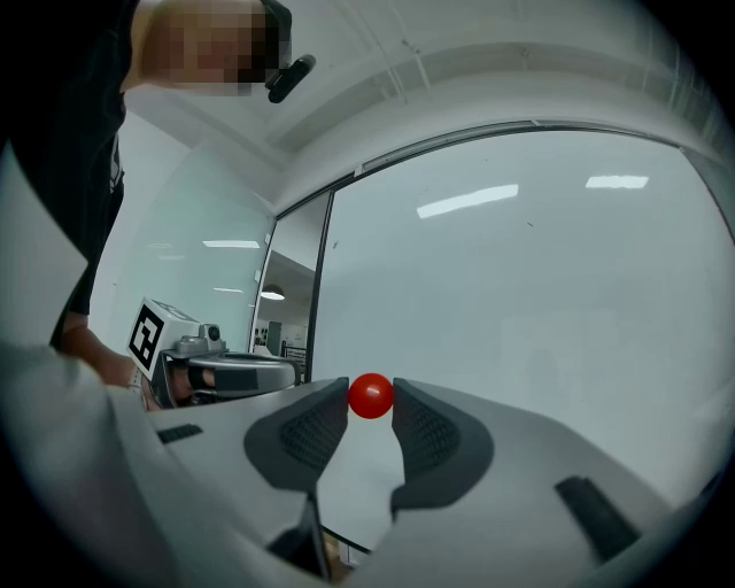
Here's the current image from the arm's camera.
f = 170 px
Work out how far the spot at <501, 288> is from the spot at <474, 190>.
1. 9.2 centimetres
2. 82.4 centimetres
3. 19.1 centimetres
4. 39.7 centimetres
3.
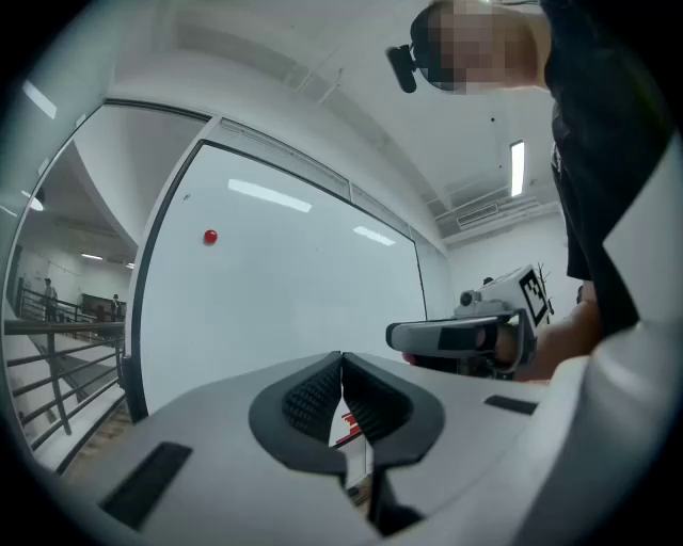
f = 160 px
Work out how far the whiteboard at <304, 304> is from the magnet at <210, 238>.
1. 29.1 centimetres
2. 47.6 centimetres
1.
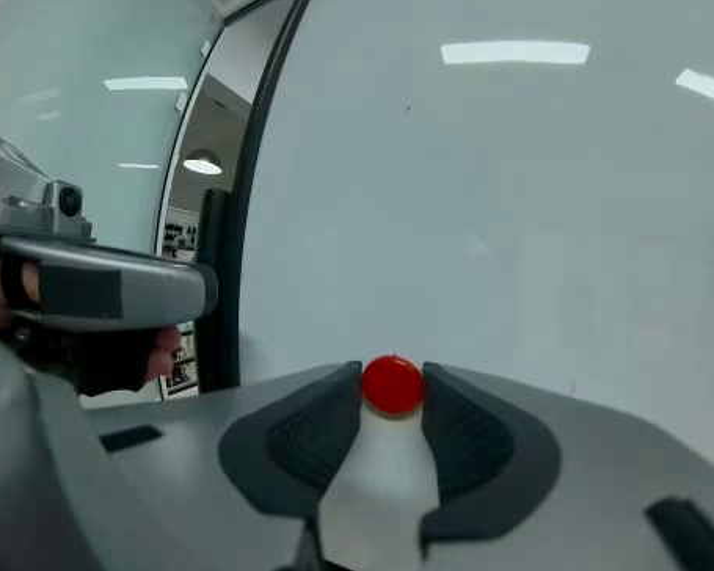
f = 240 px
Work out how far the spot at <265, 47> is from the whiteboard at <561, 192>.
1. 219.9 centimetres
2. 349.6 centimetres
1.
